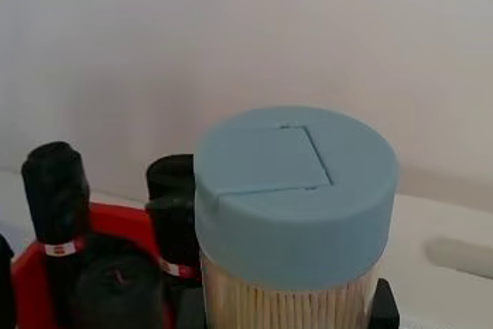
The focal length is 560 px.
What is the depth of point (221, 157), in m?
0.125
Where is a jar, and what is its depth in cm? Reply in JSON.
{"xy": [295, 181], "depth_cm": 11.7}
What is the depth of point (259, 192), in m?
0.113
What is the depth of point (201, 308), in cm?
15.0
